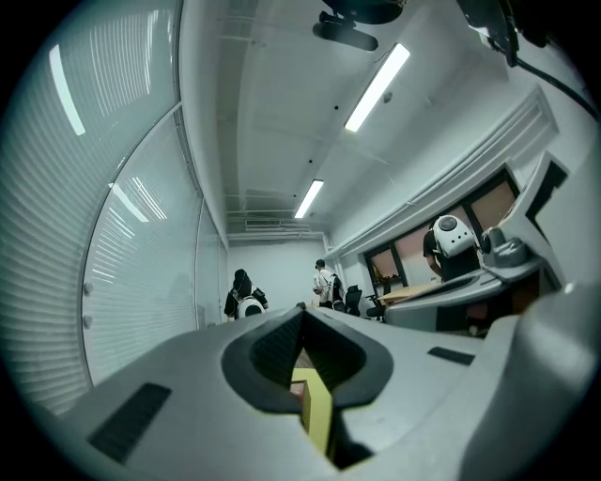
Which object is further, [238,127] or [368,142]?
[368,142]

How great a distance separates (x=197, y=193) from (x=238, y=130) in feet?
3.70

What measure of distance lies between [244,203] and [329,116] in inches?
92.77

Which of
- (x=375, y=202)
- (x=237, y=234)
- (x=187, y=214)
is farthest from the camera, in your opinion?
(x=237, y=234)

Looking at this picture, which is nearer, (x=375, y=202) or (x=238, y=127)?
(x=238, y=127)

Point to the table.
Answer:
(318, 413)

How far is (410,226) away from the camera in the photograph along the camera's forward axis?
7.604ft

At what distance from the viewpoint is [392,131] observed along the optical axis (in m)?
1.88

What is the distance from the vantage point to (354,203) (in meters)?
3.27

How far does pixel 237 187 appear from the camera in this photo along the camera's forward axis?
8.856 feet

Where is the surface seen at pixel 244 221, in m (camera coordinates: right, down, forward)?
(-1.468, -0.466, 3.514)

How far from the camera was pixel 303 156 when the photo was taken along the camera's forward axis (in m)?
2.33

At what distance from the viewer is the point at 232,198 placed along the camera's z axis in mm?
2898

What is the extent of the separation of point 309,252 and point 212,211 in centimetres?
290.4

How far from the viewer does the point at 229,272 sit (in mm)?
3211

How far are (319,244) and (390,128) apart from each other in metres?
3.46

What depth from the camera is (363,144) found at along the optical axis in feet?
6.96

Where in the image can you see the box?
(296, 391)

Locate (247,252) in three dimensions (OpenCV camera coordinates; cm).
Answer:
(-141.8, 34.9, 359.2)
